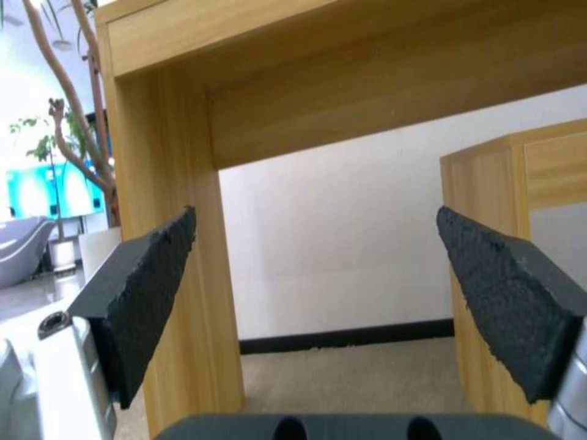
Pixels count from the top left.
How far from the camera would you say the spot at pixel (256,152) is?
about 34.3in
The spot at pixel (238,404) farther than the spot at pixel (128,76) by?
about 13.7in
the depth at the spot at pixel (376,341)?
about 42.1in
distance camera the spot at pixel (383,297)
about 42.1in
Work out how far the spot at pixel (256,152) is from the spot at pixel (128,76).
about 14.8in
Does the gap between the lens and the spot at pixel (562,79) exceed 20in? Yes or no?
yes
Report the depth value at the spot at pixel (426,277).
about 40.7in
